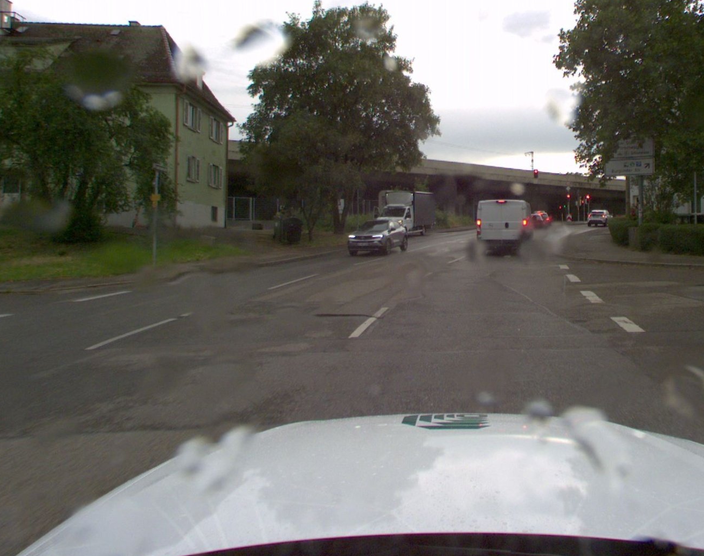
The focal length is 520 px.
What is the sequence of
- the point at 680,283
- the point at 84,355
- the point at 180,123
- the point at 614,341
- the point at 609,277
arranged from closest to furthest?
1. the point at 614,341
2. the point at 84,355
3. the point at 680,283
4. the point at 609,277
5. the point at 180,123

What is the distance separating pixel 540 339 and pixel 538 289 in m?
4.80

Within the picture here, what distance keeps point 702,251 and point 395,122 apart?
63.5 feet

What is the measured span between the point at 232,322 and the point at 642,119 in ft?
52.7

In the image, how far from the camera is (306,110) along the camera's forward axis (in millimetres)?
28512

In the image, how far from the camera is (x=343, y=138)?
29758 mm

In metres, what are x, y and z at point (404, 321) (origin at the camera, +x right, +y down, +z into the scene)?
(0.85, 0.65, 8.06)

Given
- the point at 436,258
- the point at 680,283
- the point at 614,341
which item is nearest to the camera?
the point at 614,341

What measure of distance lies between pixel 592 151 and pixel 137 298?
1990 cm

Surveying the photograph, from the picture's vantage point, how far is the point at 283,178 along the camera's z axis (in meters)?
27.8

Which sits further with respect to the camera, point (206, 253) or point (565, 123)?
point (565, 123)

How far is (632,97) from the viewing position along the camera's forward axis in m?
21.0

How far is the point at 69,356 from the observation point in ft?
23.3

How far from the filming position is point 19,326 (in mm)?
9216

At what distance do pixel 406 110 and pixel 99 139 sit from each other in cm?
1875

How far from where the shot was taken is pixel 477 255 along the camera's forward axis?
67.4 feet

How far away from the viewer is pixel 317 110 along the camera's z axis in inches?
1174

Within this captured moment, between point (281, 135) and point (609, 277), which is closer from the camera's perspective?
point (609, 277)

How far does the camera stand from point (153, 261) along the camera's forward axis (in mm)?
17182

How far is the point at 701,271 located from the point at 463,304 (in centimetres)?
819

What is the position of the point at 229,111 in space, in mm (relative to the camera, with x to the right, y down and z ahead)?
(-7895, -11034, 35674)

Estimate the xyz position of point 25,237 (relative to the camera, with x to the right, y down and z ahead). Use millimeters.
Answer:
(-12692, -1744, 23260)
